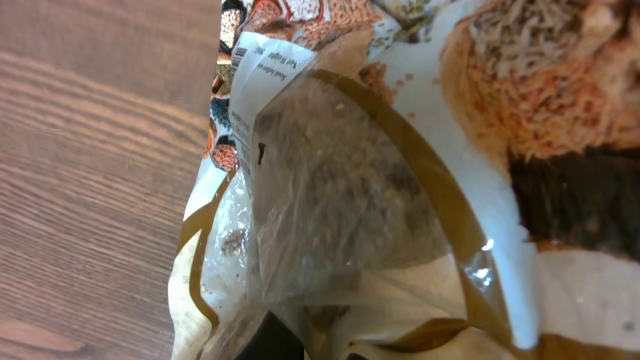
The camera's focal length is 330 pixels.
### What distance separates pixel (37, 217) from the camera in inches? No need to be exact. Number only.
8

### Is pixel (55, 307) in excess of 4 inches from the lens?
Yes.

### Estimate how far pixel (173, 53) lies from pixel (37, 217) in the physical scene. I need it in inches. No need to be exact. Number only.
5

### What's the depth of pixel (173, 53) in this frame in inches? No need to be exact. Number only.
8

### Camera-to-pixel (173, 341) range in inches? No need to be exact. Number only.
8

